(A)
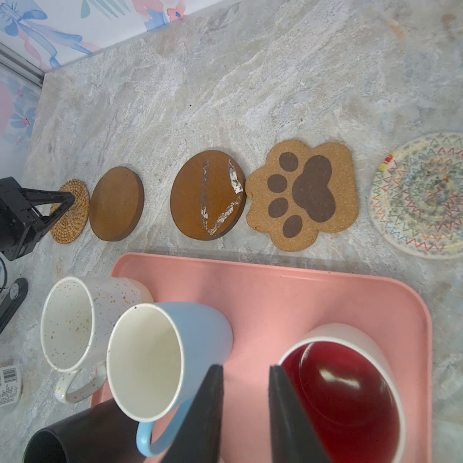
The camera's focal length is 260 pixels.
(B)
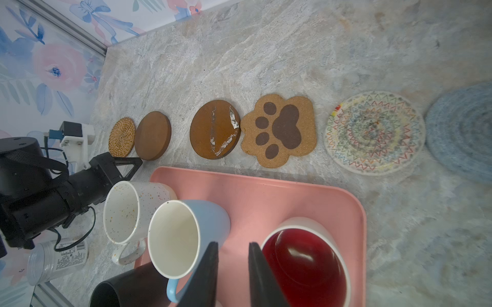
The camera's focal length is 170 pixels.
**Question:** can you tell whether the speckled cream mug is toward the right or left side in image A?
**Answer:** left

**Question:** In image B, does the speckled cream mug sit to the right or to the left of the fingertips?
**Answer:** left

